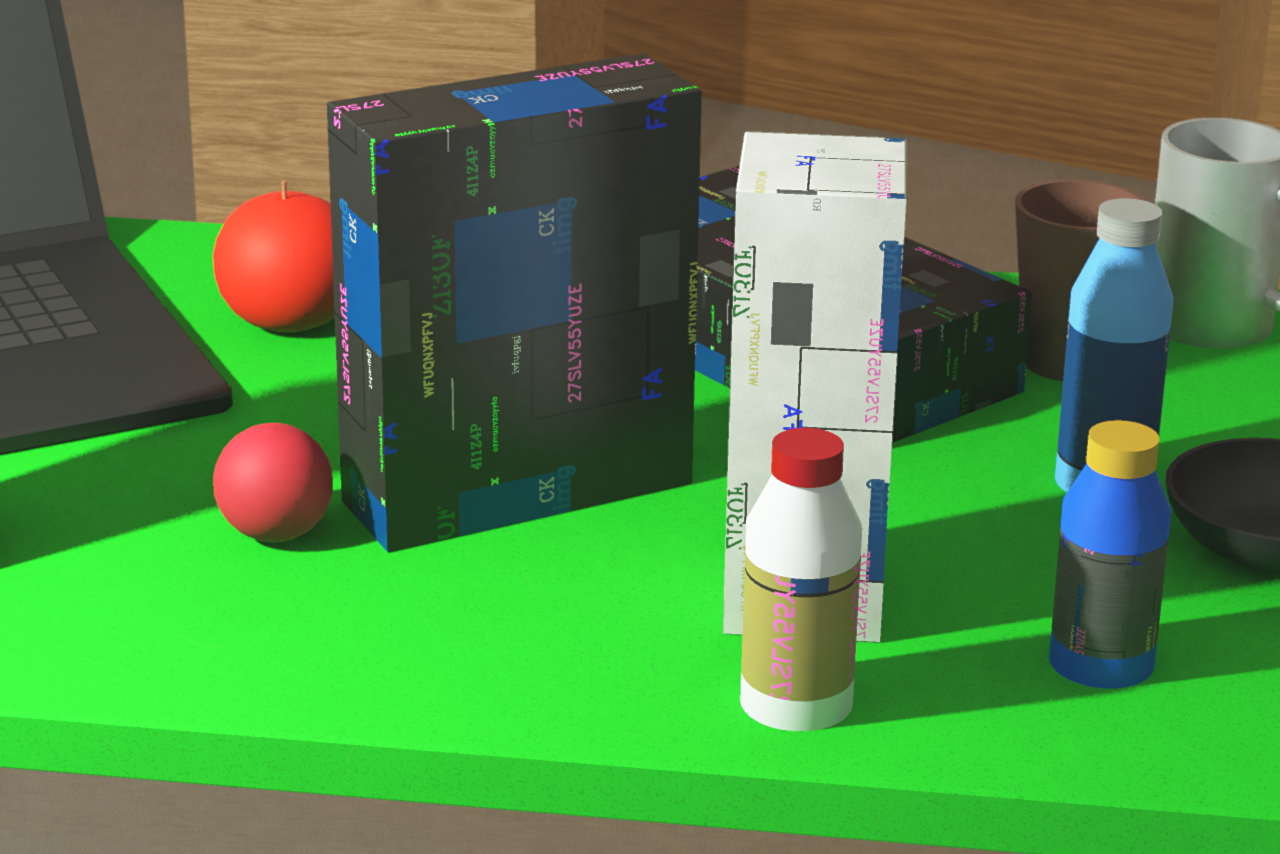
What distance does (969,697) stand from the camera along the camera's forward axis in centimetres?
123.8

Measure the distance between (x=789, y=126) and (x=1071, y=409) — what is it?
294.3 cm

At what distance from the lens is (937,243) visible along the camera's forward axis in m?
3.895

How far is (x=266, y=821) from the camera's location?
2.621 meters

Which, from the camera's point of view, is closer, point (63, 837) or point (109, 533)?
point (109, 533)

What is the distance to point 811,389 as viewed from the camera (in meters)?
1.226

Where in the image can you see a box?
(514, 295)

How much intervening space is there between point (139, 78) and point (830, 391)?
3.391 m

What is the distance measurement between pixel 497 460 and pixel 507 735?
0.621 feet

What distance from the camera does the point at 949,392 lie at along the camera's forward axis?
1.475m

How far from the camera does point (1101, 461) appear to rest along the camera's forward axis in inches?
47.69

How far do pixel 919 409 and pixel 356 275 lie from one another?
32.1 centimetres

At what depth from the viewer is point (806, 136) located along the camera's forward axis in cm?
124.7

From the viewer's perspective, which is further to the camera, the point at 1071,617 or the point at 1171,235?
the point at 1171,235

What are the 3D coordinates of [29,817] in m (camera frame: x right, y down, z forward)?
(-0.565, 0.361, 2.621)

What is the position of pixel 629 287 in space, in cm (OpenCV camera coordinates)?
(-0.5, -6.7, 135.0)

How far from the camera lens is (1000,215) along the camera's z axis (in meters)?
3.991

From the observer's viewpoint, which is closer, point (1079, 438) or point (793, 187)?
point (793, 187)
